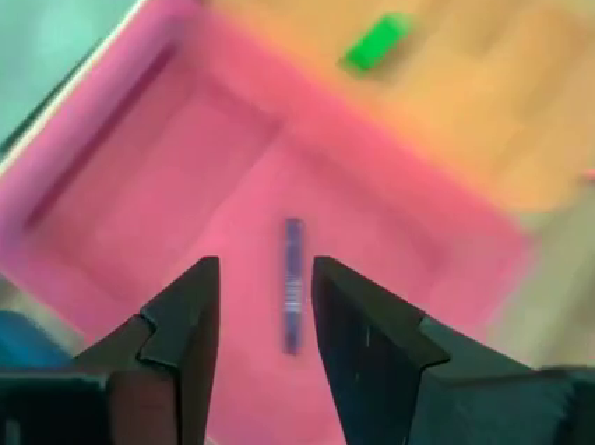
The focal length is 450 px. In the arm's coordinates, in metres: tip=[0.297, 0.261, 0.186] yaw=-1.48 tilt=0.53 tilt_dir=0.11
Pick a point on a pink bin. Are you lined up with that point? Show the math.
Pink bin: at (62, 183)
Where the gripper would land: (252, 282)
Offset right in the image: about -0.128 m
Offset up in the image: about 0.065 m
Image right, in the arm's axes = (cos(yaw), sin(yaw)) = (cos(-1.48), sin(-1.48)) = (0.091, -0.996)
Image up, in the arm's axes = (-sin(yaw), cos(yaw)) = (0.996, 0.091)
Move = offset right * image right + offset up * image up = -0.128 * (0.091, -0.996) + 0.065 * (0.996, 0.091) = (0.053, 0.133) m
Goal = tip + move = (0.297, 0.261) + (0.053, 0.133) = (0.350, 0.394) m
Length of the move = sqrt(0.053^2 + 0.133^2) = 0.143 m
Lined up (within 0.02 m)? 0.143 >= 0.02, so no
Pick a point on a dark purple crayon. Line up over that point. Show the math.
Dark purple crayon: at (292, 300)
Where the gripper would land: (252, 282)
Offset right in the image: about 0.027 m
Offset up in the image: about -0.012 m
Image right, in the arm's axes = (cos(yaw), sin(yaw)) = (cos(-1.48), sin(-1.48)) = (0.091, -0.996)
Image up, in the arm's axes = (-sin(yaw), cos(yaw)) = (0.996, 0.091)
Move = offset right * image right + offset up * image up = 0.027 * (0.091, -0.996) + (-0.012) * (0.996, 0.091) = (-0.009, -0.028) m
Goal = tip + move = (0.297, 0.261) + (-0.009, -0.028) = (0.288, 0.233) m
Length of the move = sqrt((-0.009)^2 + (-0.028)^2) = 0.029 m
Lined up already (within 0.02 m)? 0.029 >= 0.02, so no
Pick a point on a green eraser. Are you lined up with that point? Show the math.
Green eraser: at (376, 43)
Where the gripper would land: (252, 282)
Offset right in the image: about 0.087 m
Offset up in the image: about 0.162 m
Image right, in the arm's axes = (cos(yaw), sin(yaw)) = (cos(-1.48), sin(-1.48)) = (0.091, -0.996)
Image up, in the arm's axes = (-sin(yaw), cos(yaw)) = (0.996, 0.091)
Move = offset right * image right + offset up * image up = 0.087 * (0.091, -0.996) + 0.162 * (0.996, 0.091) = (0.169, -0.072) m
Goal = tip + move = (0.297, 0.261) + (0.169, -0.072) = (0.466, 0.189) m
Length of the move = sqrt(0.169^2 + (-0.072)^2) = 0.184 m
Lined up (within 0.02 m)? 0.184 >= 0.02, so no
